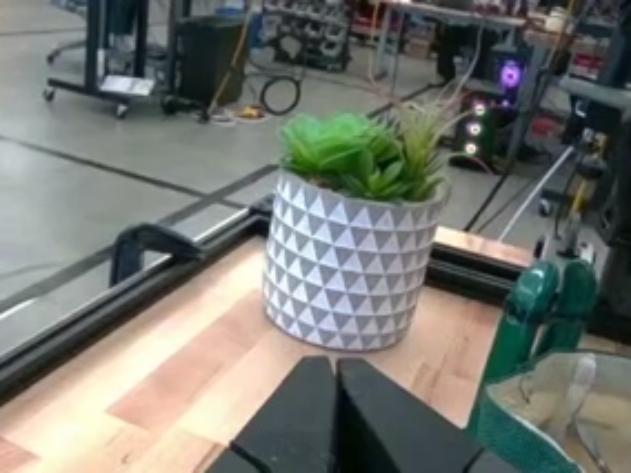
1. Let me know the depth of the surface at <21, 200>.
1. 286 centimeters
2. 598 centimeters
1.
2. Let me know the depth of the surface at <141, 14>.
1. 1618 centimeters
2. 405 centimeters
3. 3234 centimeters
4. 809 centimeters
2.
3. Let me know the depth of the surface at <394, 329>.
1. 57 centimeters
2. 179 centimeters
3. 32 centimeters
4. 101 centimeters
1.
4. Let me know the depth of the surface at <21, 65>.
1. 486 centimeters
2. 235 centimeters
1.
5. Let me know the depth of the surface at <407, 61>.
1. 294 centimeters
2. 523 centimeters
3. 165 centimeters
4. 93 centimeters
2.
